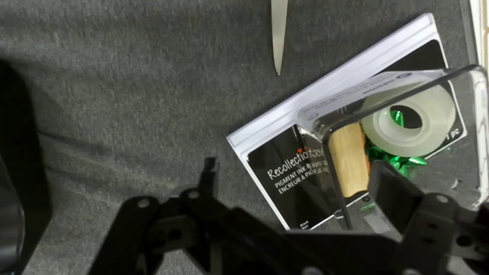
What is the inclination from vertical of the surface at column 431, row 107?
60°
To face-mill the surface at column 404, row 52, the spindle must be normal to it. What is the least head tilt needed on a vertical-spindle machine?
5°
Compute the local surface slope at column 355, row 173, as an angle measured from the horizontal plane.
8°
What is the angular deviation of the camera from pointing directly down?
21°
